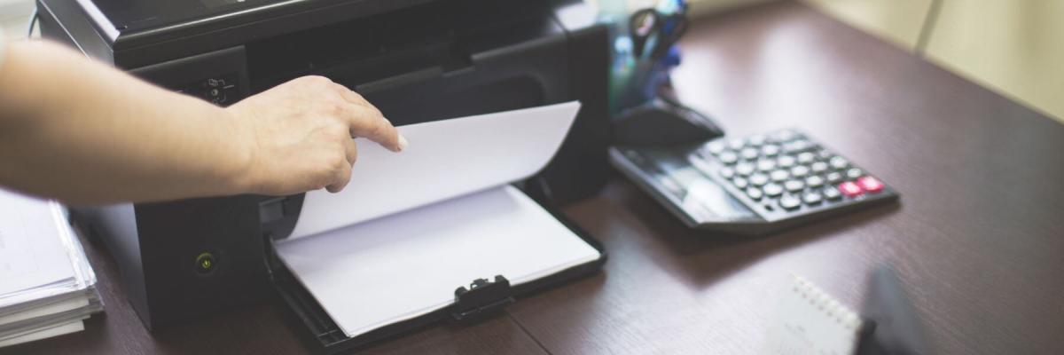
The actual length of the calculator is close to 22.3 centimetres.
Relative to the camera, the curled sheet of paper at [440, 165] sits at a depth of 116.0 centimetres.
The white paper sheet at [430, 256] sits 117.3 centimetres from the camera.
